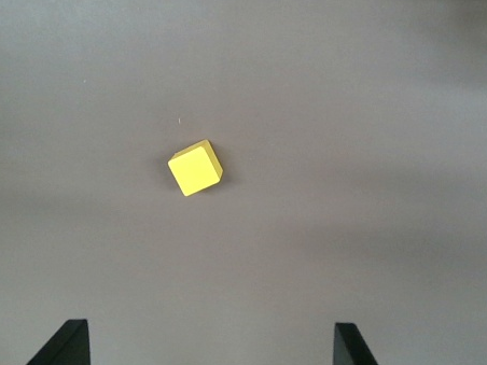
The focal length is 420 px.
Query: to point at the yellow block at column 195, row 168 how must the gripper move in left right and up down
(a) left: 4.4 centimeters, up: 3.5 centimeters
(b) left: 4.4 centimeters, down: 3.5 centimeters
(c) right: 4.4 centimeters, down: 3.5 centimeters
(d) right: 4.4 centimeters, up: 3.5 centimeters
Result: a
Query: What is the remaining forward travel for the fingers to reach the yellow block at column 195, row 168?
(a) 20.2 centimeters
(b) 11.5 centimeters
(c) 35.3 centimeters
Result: c
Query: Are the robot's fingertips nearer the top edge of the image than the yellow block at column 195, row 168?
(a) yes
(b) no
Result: b
